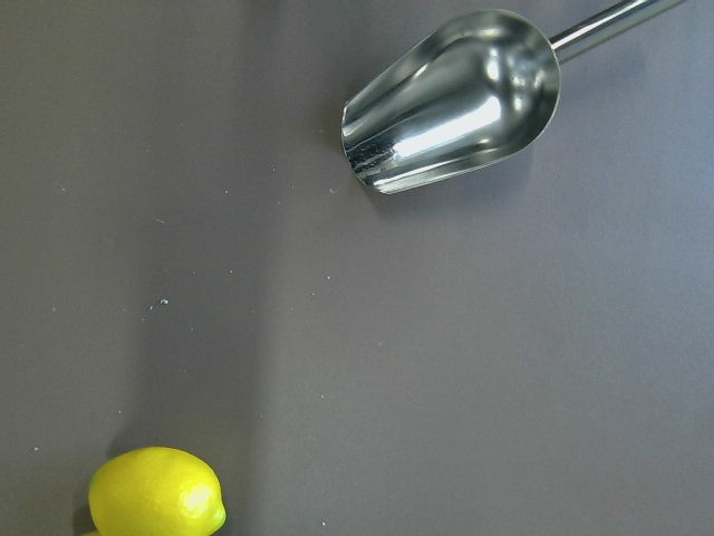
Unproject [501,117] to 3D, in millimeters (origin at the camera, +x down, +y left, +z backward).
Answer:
(-100, -96, -347)

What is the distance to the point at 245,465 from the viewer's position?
1.235 feet

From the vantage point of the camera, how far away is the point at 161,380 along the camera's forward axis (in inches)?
14.69

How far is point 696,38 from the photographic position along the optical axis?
0.378 metres

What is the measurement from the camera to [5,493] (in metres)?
0.372

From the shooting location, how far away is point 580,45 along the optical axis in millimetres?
333

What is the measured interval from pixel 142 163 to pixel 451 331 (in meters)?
0.254

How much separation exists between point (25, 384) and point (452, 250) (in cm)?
32.4

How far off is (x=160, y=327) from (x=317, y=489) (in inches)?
6.48

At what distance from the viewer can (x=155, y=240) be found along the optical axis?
0.371 metres

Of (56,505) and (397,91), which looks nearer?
(397,91)

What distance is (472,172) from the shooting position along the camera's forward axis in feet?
1.233

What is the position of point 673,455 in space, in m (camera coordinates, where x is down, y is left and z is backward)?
(0.141, -0.236, -0.385)

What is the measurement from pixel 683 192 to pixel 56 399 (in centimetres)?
48.2

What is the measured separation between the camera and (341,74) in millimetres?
372

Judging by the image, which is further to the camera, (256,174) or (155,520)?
(256,174)

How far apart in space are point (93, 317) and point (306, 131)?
204 mm

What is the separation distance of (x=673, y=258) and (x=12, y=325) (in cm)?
48.3

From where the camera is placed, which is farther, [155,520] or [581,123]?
[581,123]

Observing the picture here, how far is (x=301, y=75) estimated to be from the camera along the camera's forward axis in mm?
371

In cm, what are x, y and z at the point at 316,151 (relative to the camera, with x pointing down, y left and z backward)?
(-8.3, 3.0, -37.3)
